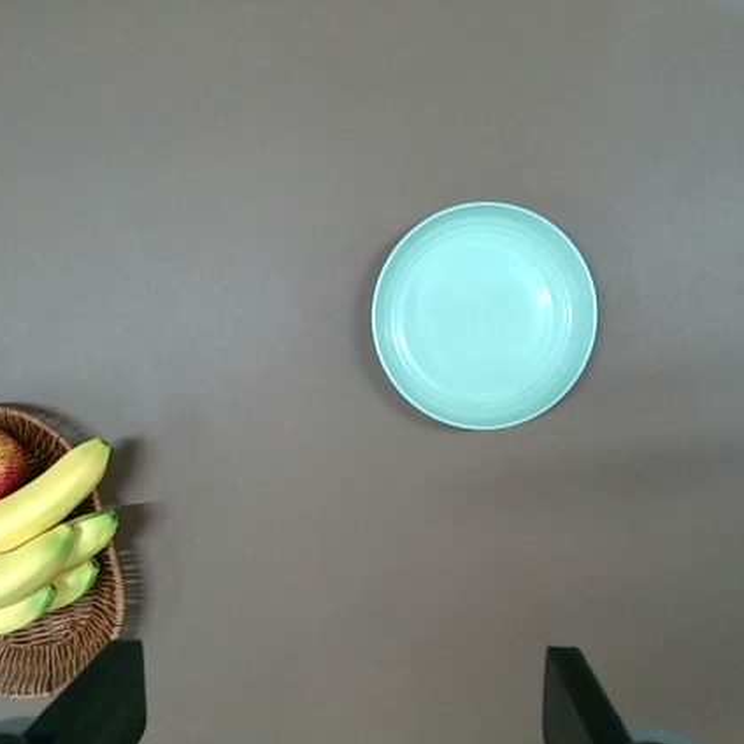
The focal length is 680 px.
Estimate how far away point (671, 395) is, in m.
0.632
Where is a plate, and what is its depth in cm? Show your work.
Pixel: (485, 297)
Endpoints: (485, 202), (485, 429)
Size in pixels = 429 - 202 = 227 px
Real size ≈ 20.0 cm
Distance = focal length * real size / size in pixels = 680 * 20.0 / 227 = 59.9 cm
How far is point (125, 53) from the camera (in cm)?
59.5
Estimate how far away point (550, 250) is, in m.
0.604
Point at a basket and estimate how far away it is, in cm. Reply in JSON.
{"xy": [34, 662], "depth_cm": 64.9}
